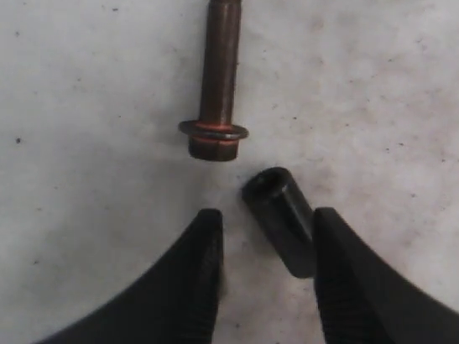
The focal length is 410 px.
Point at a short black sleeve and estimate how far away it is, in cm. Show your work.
Position in the image: (281, 218)
Opposite edges: (267, 236), (311, 208)
Apparent size = √((311 − 267)² + (236 − 208)²) = 52 px
Real size ≈ 1.7 cm
Distance = focal length × real size / apparent size = 410 × 1.7 / 52 = 13.4 cm
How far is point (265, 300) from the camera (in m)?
0.145
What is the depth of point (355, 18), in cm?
13.2
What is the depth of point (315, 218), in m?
0.111
